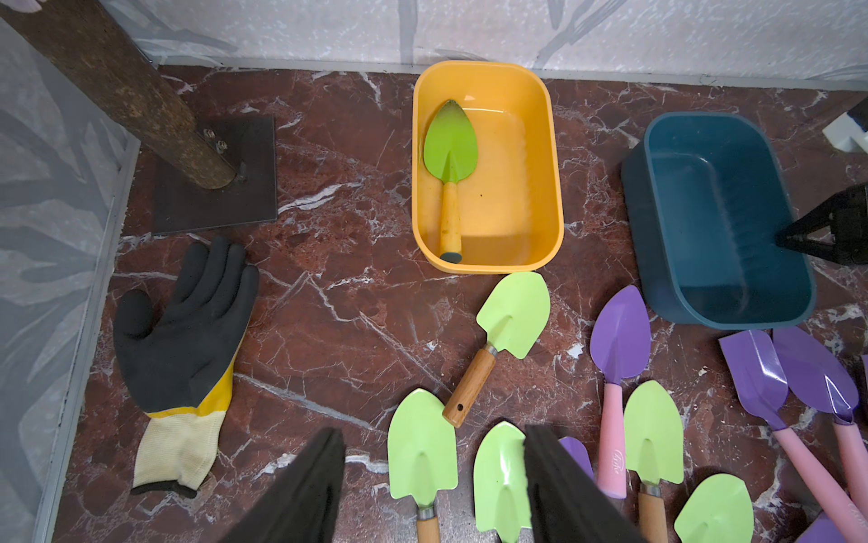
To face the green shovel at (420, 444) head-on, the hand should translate 1.2 centimetres to the left and 21.7 centimetres down.
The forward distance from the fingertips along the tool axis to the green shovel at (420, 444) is 15.1 centimetres.
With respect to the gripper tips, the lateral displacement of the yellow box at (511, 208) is 10.3 centimetres to the right.
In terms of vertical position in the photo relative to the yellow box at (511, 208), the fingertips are further down.
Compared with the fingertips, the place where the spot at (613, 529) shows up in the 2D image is lower.
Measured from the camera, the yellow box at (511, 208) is 39.6 centimetres away.
